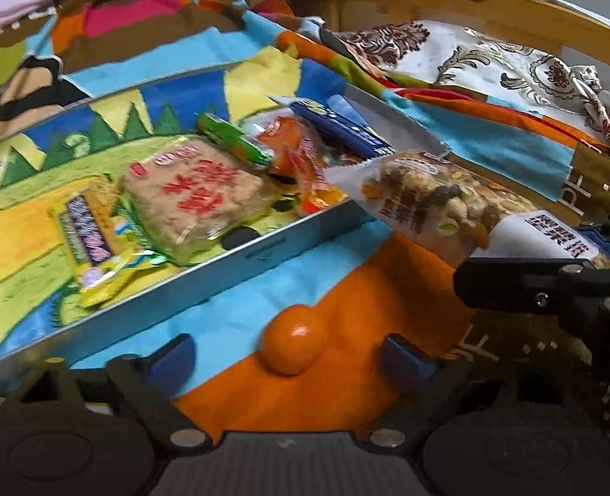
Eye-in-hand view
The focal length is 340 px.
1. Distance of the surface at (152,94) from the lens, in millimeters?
That's 304 mm.
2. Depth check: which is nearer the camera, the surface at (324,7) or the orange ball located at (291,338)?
I'd say the orange ball located at (291,338).
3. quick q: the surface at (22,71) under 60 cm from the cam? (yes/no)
Yes
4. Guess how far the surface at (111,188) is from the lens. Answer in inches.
Looks like 8.4 in.
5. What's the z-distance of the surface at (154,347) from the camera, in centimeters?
That's 15.6 cm.
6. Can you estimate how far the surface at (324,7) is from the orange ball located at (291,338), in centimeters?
70.7 cm
